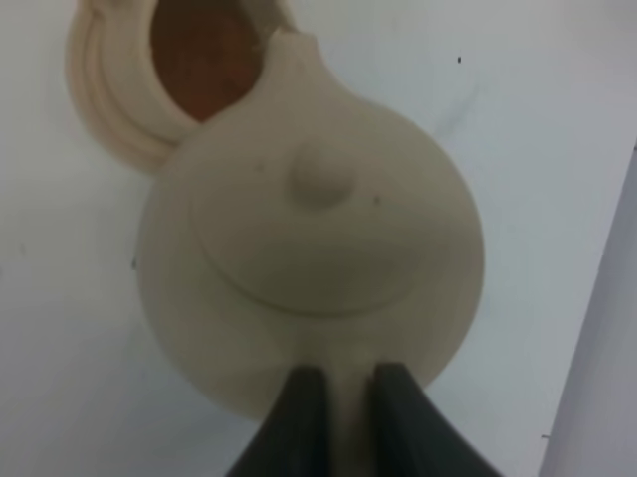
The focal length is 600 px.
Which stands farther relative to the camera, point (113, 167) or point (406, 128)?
point (406, 128)

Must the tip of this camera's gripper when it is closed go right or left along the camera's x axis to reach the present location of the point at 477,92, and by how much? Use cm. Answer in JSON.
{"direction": "right", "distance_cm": 8.6}

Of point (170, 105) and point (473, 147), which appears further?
point (473, 147)

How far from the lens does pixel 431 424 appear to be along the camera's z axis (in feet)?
0.300

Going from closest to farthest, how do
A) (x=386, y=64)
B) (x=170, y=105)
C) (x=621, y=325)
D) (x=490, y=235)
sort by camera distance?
(x=170, y=105) < (x=386, y=64) < (x=490, y=235) < (x=621, y=325)

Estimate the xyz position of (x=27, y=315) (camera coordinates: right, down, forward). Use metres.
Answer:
(-0.101, 0.026, 0.210)

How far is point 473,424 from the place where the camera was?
384mm

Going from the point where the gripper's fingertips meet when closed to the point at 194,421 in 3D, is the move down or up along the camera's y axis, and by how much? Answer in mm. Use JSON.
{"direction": "down", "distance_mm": 47}

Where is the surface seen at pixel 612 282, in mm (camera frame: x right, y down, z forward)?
(222, 33, 466)

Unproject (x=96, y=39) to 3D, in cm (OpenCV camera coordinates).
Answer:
(-7.6, -6.7, 20.6)

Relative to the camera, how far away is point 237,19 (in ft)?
0.775

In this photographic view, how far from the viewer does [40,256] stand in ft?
0.688

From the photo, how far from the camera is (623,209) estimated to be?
1.540 ft

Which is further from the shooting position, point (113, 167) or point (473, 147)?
point (473, 147)

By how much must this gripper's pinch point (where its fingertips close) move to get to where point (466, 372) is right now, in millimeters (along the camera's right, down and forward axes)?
(86, 51, 251)

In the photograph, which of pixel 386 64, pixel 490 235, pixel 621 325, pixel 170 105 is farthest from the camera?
pixel 621 325

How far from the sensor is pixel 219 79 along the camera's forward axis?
0.238 metres

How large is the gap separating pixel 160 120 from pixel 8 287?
0.250 ft

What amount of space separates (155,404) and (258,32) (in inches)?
6.07

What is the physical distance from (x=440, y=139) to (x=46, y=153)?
20.3 centimetres

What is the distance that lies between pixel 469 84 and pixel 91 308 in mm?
232

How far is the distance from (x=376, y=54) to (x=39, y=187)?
0.166m

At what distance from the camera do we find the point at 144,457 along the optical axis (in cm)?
24.5

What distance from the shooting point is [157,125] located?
205 mm

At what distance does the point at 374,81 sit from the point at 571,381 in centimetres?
29.6

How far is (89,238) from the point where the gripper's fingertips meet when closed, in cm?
13.4

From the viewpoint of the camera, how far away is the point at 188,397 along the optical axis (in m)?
0.253
